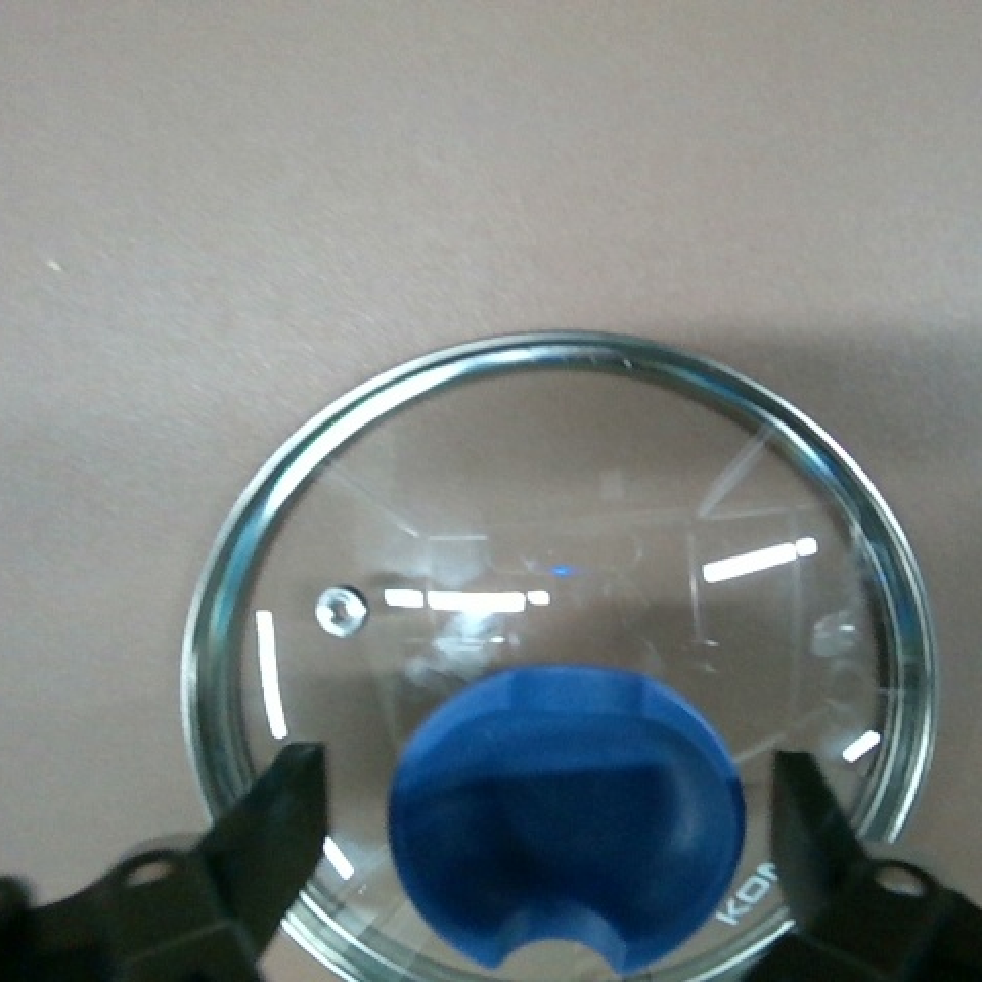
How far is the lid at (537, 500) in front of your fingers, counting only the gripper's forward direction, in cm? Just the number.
2.3
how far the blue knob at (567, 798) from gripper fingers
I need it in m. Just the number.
0.035
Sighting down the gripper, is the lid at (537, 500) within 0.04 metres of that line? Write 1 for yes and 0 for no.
0
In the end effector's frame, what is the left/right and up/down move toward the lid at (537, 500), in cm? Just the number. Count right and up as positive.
-0.4, 6.0
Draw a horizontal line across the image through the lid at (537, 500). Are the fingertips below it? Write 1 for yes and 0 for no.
1
